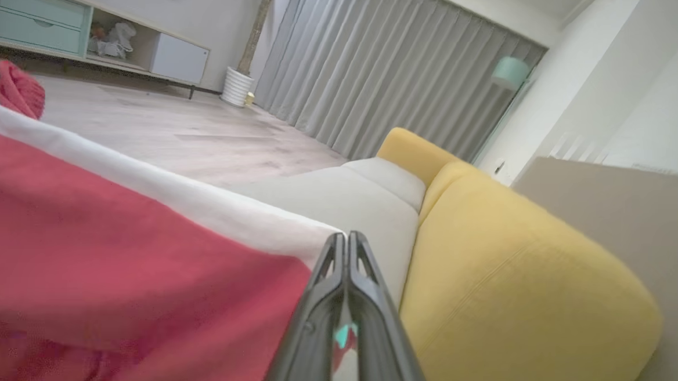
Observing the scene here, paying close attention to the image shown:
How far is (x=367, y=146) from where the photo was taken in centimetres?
385.9

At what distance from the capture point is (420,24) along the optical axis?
3.473 m

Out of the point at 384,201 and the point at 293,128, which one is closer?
the point at 384,201

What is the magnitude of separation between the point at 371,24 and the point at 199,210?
13.338 feet

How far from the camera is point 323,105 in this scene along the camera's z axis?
12.923ft

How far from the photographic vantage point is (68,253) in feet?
0.397

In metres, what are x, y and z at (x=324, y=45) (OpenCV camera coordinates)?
(-0.180, -1.841, 3.817)

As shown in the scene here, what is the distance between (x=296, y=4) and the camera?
3.829m

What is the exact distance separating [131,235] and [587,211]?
1.097m

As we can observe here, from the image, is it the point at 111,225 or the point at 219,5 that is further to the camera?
the point at 219,5

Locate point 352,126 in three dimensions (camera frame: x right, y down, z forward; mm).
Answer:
(173, -836, 3869)

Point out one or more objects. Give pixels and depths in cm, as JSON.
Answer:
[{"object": "garment", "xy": [116, 265], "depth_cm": 11.9}]

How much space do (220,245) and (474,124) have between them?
3.812m

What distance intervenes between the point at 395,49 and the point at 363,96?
642 millimetres

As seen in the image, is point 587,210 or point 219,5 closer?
point 587,210

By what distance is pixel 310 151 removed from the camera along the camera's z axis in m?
3.245

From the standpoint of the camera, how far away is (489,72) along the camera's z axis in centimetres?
333.6

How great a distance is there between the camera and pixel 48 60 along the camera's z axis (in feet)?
6.525
